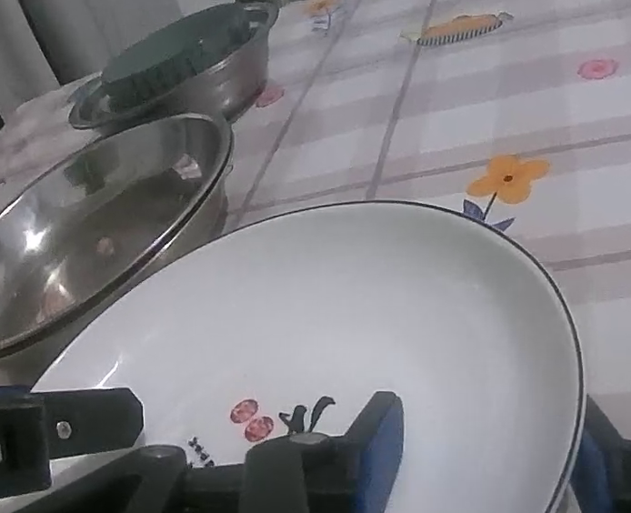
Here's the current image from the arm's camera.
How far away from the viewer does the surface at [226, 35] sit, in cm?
44.2 centimeters
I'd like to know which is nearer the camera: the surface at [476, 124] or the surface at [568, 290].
The surface at [568, 290]
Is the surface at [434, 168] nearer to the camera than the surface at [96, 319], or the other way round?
The surface at [96, 319]
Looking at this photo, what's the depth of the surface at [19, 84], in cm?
174.7 centimeters
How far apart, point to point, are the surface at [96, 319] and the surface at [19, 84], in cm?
177.2 centimeters
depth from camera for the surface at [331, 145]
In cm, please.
36.7 centimeters
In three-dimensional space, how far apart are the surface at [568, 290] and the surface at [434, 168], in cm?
11.0 centimeters
